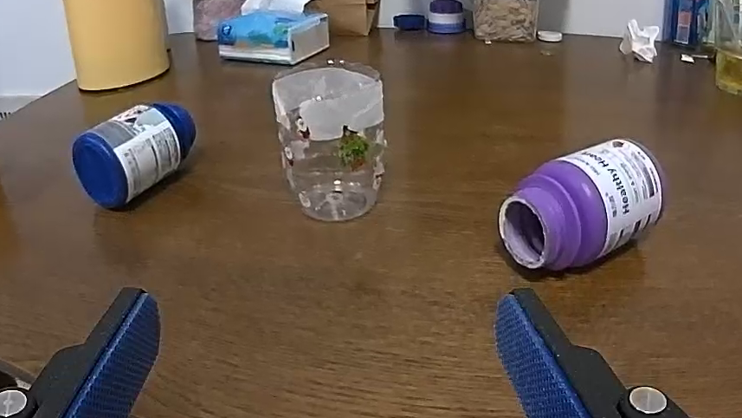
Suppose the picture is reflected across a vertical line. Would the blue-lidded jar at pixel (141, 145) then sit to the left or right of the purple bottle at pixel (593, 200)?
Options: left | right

right

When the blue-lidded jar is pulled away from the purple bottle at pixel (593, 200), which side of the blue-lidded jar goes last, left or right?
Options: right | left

right

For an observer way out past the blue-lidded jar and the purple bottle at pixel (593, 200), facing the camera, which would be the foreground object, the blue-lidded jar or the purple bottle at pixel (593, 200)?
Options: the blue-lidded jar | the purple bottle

the blue-lidded jar

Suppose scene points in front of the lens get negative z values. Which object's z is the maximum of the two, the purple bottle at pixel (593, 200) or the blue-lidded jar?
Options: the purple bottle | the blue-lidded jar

the purple bottle

